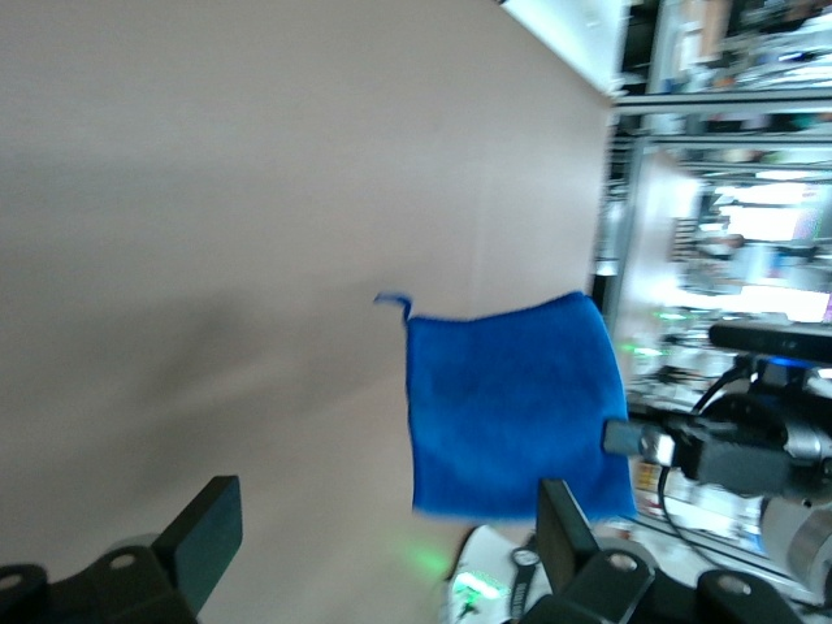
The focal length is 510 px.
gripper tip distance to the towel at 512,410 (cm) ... 19.6
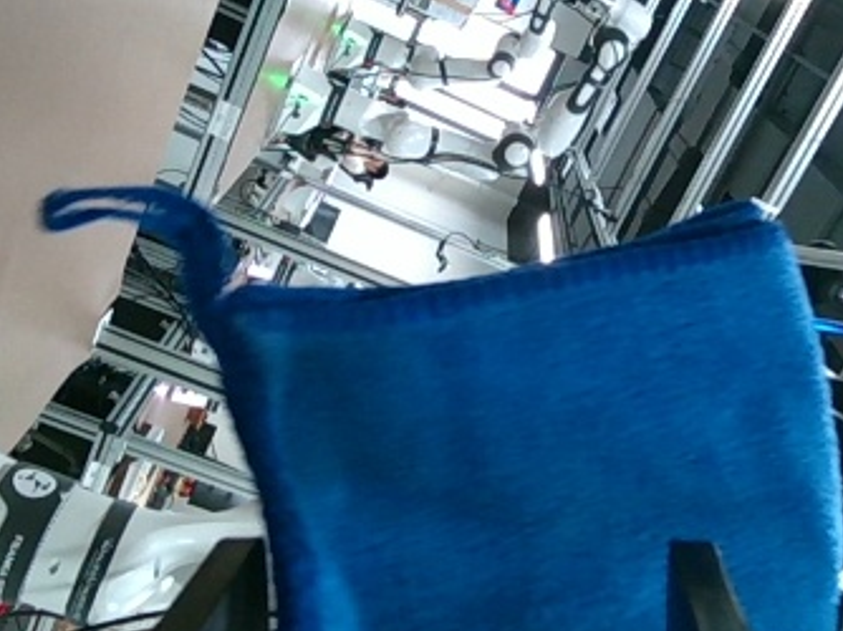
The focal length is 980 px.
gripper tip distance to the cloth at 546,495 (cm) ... 2.5
